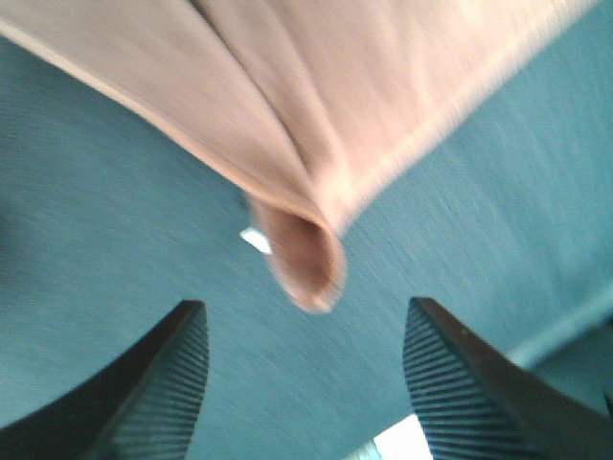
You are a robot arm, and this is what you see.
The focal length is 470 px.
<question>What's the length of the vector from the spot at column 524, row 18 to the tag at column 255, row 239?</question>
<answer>15.7 centimetres</answer>
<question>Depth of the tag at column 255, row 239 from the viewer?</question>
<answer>23.5 centimetres</answer>
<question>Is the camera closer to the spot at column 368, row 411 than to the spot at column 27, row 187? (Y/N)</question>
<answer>N</answer>
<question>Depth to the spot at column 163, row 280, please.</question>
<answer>23.8 centimetres</answer>
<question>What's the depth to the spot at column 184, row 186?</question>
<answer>22.0 centimetres</answer>
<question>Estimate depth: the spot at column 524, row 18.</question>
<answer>20.7 centimetres</answer>
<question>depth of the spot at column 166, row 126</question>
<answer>20.6 centimetres</answer>
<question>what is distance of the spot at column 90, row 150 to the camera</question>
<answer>20.8 centimetres</answer>
